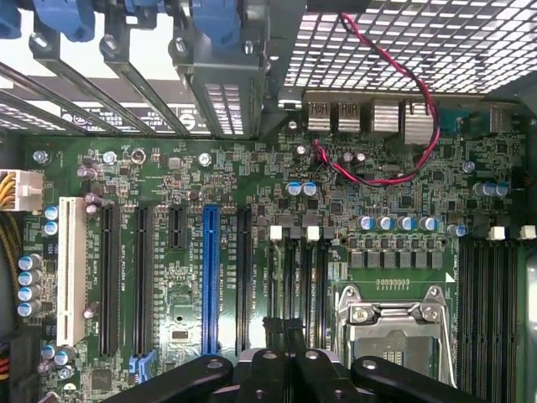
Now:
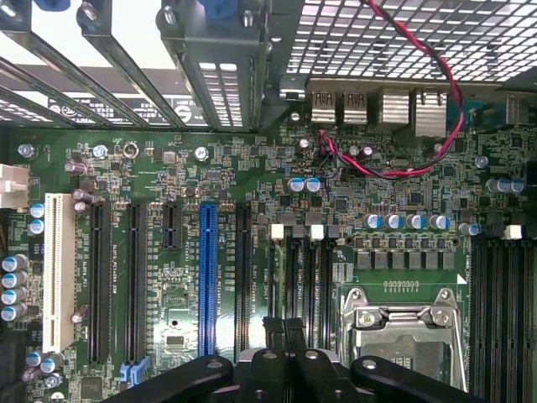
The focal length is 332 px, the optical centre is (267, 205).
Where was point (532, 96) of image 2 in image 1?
[513, 107]
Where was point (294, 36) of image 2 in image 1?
[291, 55]
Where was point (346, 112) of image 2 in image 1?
[340, 120]
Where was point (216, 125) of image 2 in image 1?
[219, 133]
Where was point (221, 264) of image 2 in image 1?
[223, 263]
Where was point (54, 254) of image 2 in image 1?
[67, 254]
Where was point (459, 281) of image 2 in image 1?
[447, 279]
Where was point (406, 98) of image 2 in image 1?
[396, 108]
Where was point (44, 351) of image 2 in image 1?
[58, 344]
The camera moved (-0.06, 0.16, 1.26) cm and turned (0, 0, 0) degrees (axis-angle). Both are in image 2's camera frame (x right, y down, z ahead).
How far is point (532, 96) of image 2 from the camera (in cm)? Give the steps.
In image 1: (513, 107)
Lens distortion: small
Corrected for the turn = (513, 107) rotated by (0, 0, 0) degrees = (513, 107)
Shift in x = 513 - 532 = -19 px
Pixels from centre = 513 - 267 = 246 px
Depth = (focal length * move right - pixels from centre * move ahead) / shift = (332 * (-0.06) - 246 * 1.26) / (-19) = (-19.92 - 309.96) / (-19) = -329.88 / (-19) = 17.4 cm
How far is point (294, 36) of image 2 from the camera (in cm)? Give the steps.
In image 1: (291, 55)
Lens distortion: small
Corrected for the turn = (291, 55) rotated by (0, 0, 0) degrees = (291, 55)
Shift in y = 55 - 36 = 19 px
Pixels from centre = 55 - 205 = -150 px
Depth = (focal length * move down - pixels from centre * move ahead) / shift = (332 * 0.16 - (-150) * 1.26) / 19 = (53.12 - (-189)) / 19 = 242.12 / 19 = 12.7 cm
